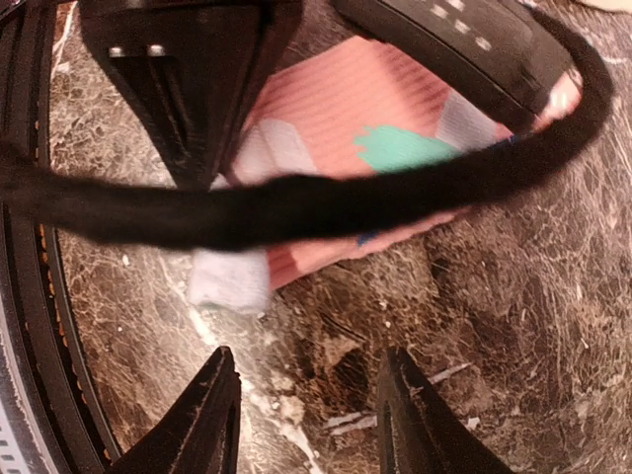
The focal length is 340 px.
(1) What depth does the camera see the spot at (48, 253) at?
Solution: That's 150 millimetres.
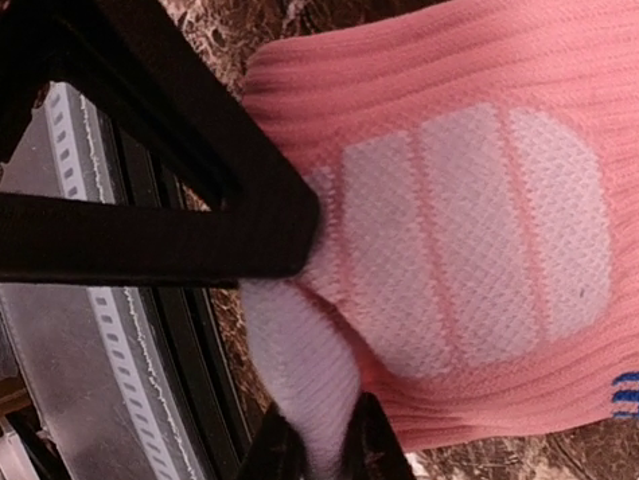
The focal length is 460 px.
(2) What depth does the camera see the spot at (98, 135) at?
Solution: That's 204 millimetres.
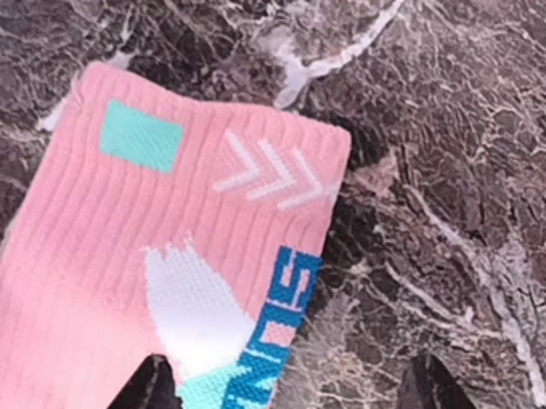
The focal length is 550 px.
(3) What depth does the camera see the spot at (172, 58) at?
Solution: That's 170 millimetres.
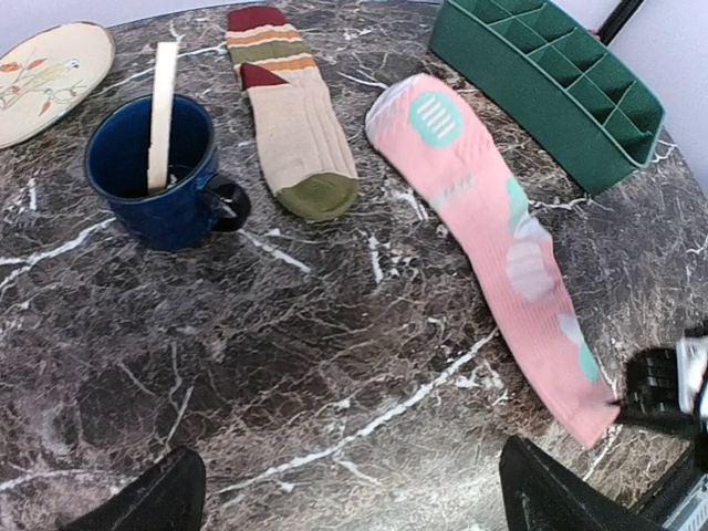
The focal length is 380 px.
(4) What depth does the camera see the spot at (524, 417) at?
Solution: That's 273 millimetres.
